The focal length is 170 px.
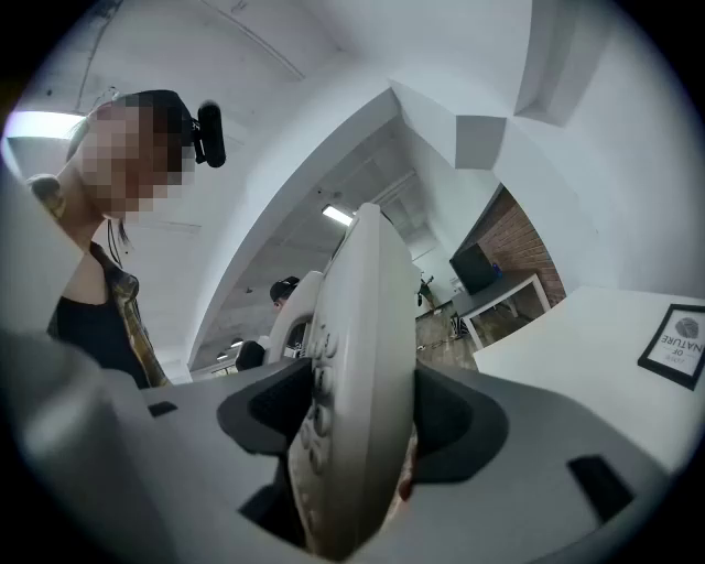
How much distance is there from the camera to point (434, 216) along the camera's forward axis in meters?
3.27

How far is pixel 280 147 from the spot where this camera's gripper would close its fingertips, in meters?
1.53

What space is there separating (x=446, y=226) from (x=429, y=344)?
2.62 metres

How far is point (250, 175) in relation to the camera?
121.0 cm

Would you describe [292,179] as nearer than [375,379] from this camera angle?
No

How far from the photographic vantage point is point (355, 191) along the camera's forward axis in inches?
105.28

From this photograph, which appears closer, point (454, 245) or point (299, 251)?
point (454, 245)

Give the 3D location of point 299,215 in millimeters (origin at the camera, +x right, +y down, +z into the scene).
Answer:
(-941, -1057, 2650)

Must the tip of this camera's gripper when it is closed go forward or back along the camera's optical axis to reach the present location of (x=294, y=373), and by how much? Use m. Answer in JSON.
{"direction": "back", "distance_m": 0.032}

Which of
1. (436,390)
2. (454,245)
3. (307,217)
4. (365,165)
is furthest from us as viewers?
(454,245)

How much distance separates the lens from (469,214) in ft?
4.97

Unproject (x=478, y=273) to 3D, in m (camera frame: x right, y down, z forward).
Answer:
(1.381, -0.048, 1.628)

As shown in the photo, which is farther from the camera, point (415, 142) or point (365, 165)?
point (365, 165)

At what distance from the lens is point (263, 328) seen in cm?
482.1

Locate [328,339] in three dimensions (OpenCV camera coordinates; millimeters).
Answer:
(-15, 35, 90)

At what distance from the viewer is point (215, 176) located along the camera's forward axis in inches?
56.21

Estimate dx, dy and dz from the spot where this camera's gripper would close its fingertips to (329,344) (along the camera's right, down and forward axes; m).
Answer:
(-0.006, -0.018, -0.022)

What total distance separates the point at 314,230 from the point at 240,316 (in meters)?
3.09

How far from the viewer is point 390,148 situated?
2.05m

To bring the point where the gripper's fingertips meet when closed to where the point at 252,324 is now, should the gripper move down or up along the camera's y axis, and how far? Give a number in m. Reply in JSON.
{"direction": "down", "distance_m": 1.329}

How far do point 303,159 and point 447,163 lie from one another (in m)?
1.23

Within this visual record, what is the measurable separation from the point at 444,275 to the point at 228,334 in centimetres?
657.3

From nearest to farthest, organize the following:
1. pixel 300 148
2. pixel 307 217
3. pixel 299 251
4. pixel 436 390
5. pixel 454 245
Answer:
pixel 436 390 → pixel 300 148 → pixel 307 217 → pixel 454 245 → pixel 299 251

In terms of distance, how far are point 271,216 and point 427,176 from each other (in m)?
2.05

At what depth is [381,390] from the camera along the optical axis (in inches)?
2.51

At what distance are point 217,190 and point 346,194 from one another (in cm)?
190.3

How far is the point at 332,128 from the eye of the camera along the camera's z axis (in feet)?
2.65
